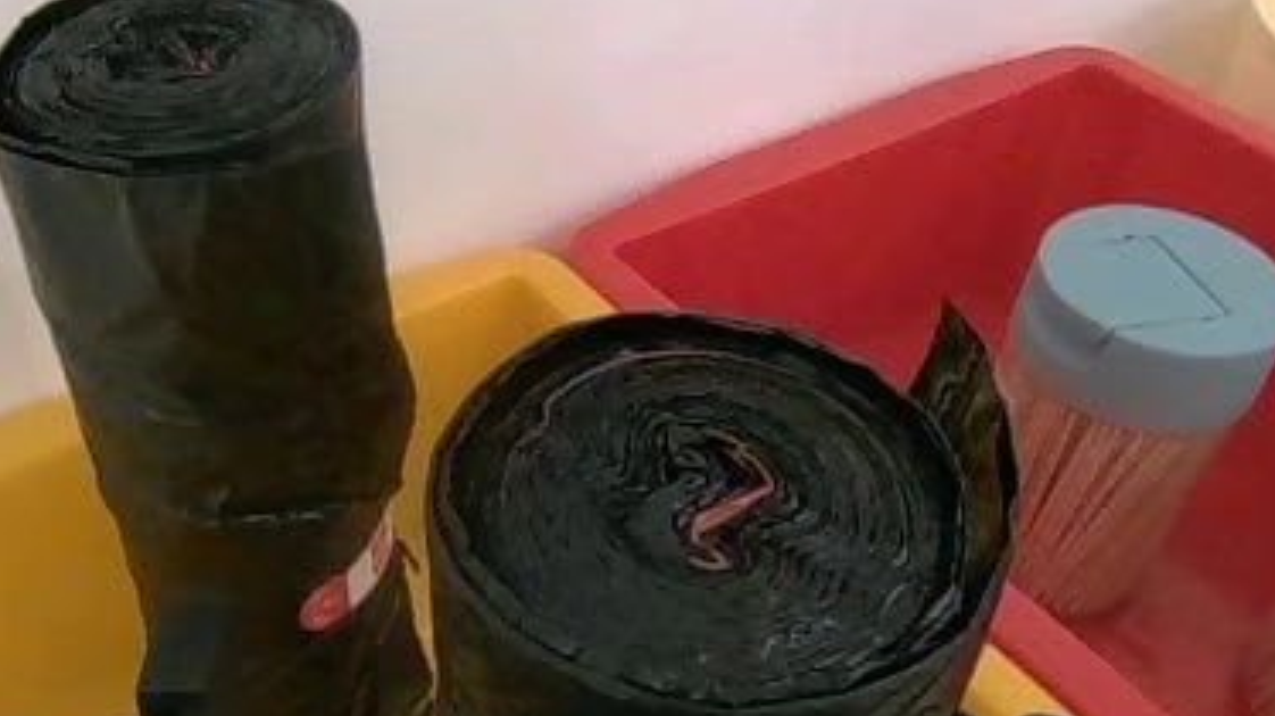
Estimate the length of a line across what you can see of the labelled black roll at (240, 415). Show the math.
Physical size ≈ 4.6 cm
Opposite edges: (85, 440), (412, 388)
Apparent size = √((412 - 85)² + (440 - 388)²) = 331 px
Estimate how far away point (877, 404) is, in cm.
12.3
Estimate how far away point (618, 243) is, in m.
0.293
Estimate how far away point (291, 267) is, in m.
0.158
